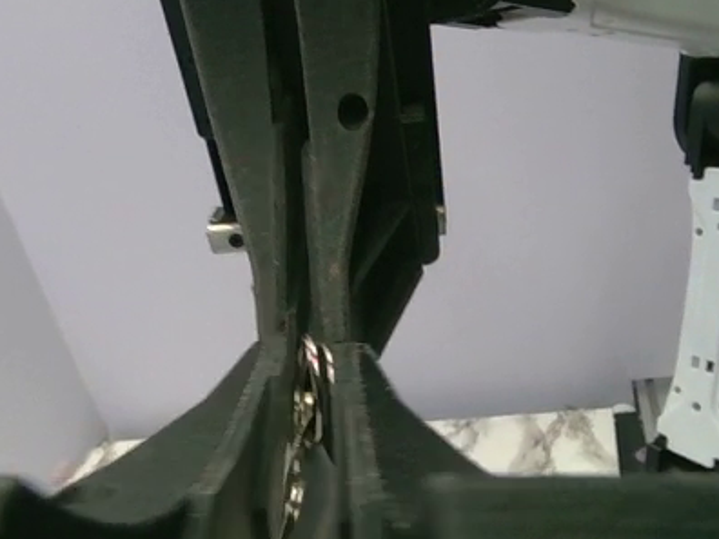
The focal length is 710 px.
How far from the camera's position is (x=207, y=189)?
0.852 m

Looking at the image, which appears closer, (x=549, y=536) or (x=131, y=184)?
(x=549, y=536)

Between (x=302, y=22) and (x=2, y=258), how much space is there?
34.14 inches

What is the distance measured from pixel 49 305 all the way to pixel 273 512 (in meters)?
0.967

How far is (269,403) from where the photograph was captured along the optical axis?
0.111 m

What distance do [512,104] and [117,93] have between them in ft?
1.482

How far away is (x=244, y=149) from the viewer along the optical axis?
18.2 cm

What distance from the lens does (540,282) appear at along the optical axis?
80.0 cm

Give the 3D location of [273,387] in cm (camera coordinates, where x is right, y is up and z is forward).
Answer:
(-1.4, -1.9, 11.6)

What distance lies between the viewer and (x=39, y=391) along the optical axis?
945mm

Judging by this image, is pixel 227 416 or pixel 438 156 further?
pixel 438 156

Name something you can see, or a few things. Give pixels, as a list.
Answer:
- keyring (305,394)

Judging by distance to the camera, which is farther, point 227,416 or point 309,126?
point 309,126

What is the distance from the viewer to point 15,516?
0.034m

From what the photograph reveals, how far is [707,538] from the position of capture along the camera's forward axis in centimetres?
3.2

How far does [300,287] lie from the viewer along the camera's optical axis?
0.578ft

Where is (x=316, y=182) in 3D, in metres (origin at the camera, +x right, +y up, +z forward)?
(-0.011, 0.022, 0.177)

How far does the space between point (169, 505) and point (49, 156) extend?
912 millimetres
